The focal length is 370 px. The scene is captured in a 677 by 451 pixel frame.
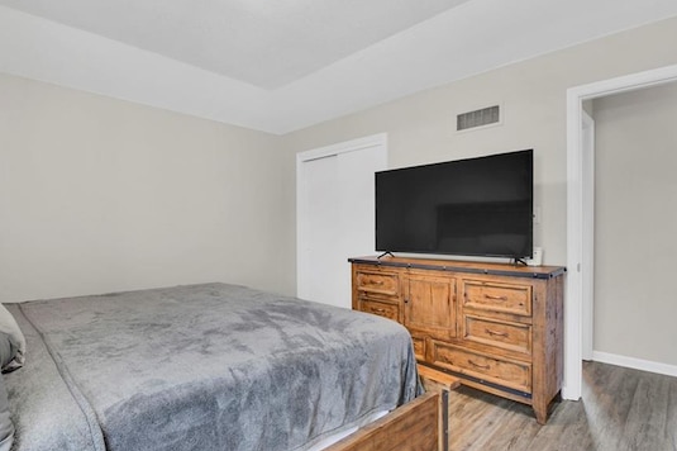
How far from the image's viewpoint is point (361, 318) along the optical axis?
1891 millimetres

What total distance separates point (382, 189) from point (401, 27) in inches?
52.6

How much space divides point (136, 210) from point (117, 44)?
1439mm

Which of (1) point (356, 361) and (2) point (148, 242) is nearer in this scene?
(1) point (356, 361)

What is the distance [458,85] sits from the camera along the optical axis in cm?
329

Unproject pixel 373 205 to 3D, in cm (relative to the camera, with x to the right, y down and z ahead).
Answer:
(37, -20, 398)

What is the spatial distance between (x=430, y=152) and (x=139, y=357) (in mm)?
2889

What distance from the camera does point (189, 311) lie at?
210cm

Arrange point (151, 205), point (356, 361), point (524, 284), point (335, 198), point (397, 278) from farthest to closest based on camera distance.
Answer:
point (335, 198) > point (151, 205) > point (397, 278) > point (524, 284) > point (356, 361)

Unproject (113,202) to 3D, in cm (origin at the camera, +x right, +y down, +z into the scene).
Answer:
(-210, -22, 331)

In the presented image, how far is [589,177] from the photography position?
3.47 metres

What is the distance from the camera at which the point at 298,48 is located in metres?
3.01

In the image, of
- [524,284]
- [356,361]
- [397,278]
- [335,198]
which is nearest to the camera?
[356,361]

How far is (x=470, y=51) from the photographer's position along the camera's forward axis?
2.92 m

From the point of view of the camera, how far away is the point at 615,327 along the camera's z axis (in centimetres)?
344

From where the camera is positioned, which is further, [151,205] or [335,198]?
[335,198]

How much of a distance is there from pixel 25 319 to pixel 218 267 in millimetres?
2256

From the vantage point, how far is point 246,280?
173 inches

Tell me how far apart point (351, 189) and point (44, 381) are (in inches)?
135

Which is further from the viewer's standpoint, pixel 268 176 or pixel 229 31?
pixel 268 176

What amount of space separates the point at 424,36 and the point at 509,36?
575 mm

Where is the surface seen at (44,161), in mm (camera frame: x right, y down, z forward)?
(-2449, -531, 2930)

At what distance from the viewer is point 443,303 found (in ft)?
9.02
